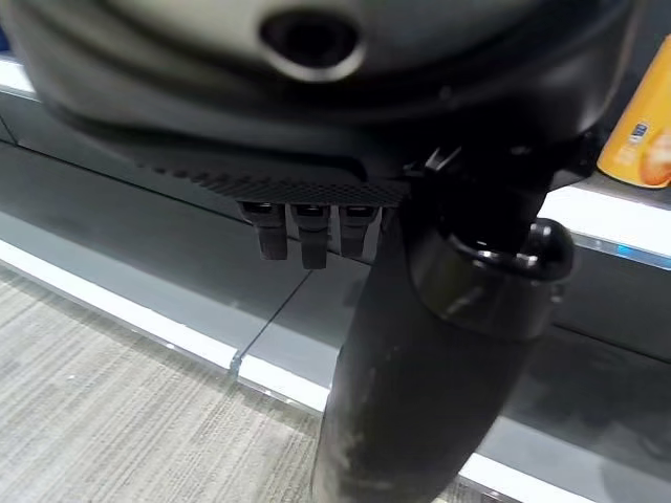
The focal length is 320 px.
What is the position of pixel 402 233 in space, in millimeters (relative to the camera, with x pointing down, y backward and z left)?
(-6, -60, -10)

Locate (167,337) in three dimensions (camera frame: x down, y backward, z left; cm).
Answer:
(12.3, -54.1, 30.8)

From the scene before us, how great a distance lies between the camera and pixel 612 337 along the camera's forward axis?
553mm

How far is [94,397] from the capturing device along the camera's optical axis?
1.894 ft

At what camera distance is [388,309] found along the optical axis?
6.2 cm

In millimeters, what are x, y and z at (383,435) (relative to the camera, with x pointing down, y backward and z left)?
(37, -69, -7)

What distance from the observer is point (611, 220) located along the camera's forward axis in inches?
9.23

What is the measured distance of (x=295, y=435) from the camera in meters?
0.55

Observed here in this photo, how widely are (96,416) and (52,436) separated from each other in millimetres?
67

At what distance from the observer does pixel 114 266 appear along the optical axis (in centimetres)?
63.1

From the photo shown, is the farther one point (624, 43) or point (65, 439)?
point (65, 439)

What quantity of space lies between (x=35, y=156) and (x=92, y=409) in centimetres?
81.1

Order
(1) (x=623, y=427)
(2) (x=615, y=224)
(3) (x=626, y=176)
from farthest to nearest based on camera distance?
(1) (x=623, y=427), (3) (x=626, y=176), (2) (x=615, y=224)

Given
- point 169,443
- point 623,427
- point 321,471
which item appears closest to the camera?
point 321,471

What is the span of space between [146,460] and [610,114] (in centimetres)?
76.8

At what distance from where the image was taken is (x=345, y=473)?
0.08 metres

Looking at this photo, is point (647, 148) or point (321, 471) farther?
point (647, 148)

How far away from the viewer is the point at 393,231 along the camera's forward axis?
0.06 metres

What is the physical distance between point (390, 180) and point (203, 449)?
2.025 ft

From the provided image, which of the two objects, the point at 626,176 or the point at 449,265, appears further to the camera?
the point at 626,176

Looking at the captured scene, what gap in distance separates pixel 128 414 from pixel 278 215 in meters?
0.63

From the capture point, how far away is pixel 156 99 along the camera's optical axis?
47 mm

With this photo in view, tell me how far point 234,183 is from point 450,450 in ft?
0.24
